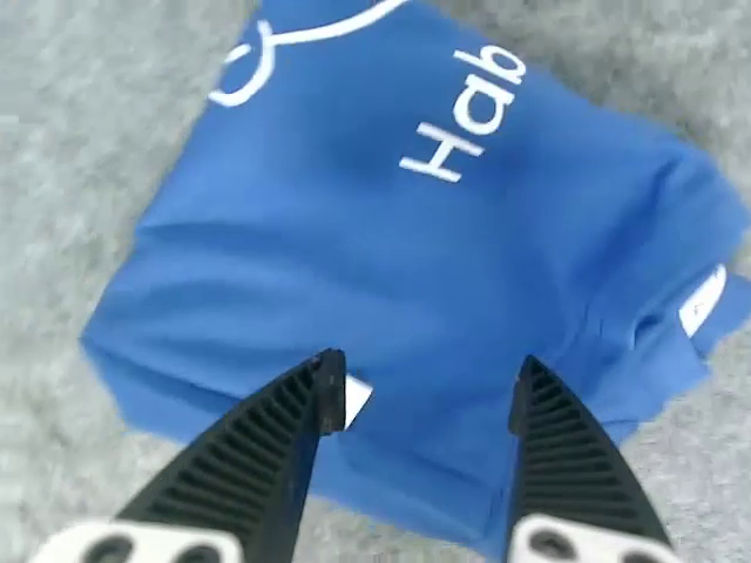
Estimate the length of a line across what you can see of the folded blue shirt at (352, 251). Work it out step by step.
Physical size ≈ 17.3 cm
Opposite edges: (180, 159), (655, 414)
Apparent size = √((655 - 180)² + (414 - 159)²) = 539 px
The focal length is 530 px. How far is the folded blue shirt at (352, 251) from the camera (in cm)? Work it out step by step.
Distance = focal length · physical size / apparent size = 530 · 17.3 / 539 = 17.0 cm
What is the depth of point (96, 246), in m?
0.19
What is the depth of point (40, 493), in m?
0.23
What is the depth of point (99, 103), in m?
0.17
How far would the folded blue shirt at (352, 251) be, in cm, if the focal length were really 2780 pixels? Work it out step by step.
Distance = focal length · physical size / apparent size = 2780 · 17.3 / 539 = 89.2 cm
